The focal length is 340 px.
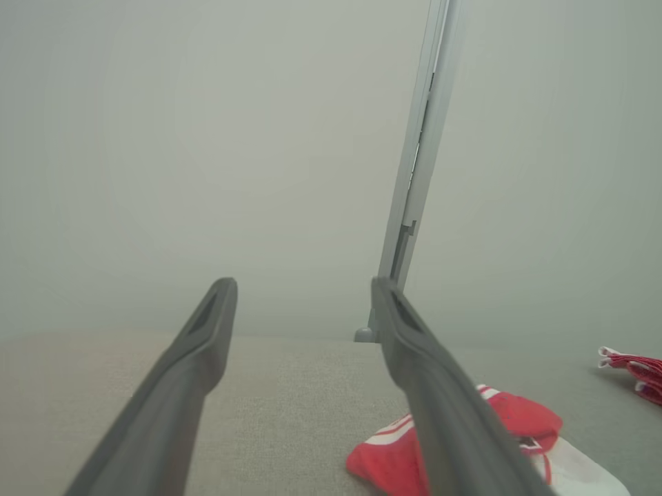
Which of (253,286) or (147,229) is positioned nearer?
(147,229)

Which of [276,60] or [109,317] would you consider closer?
[276,60]

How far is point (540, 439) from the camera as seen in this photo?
0.739 feet

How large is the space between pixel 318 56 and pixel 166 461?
0.669m

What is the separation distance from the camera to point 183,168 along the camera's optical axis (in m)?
0.625

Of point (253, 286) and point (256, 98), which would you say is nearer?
point (256, 98)

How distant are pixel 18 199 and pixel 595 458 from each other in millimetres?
929

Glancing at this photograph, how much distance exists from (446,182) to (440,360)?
0.706 m

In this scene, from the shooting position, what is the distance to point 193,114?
1.965ft

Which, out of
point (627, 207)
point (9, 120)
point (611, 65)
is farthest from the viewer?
point (627, 207)

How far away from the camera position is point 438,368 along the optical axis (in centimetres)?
7.3

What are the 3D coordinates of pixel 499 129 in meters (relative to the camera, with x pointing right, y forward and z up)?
(0.342, 0.705, 0.242)

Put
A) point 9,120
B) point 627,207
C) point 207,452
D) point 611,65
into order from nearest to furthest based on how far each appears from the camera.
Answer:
point 207,452 < point 9,120 < point 611,65 < point 627,207

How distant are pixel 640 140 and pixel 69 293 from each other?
1259 mm

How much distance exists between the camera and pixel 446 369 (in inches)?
2.84

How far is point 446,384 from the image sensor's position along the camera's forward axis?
0.226 feet

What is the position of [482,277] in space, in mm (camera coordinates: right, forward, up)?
(346, 808, -70)

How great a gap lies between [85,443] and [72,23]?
0.642m

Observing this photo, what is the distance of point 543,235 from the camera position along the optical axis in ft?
2.595

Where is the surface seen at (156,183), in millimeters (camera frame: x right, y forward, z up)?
(-334, 626, 123)

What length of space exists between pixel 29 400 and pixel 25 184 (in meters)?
0.485

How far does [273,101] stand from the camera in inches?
24.24

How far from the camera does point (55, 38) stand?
1.708 ft
